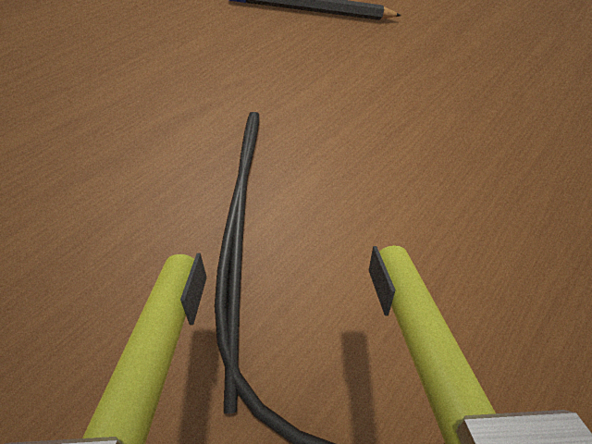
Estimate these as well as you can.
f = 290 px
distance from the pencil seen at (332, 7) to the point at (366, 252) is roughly 210 millimetres
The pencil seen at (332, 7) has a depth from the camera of 241 millimetres.
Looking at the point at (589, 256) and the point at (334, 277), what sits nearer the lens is the point at (334, 277).
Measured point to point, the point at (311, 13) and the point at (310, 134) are 126 millimetres apart.
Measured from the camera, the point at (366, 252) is 174 millimetres away.
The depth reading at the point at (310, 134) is 199 millimetres.
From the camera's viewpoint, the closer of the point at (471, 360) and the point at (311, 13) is the point at (471, 360).
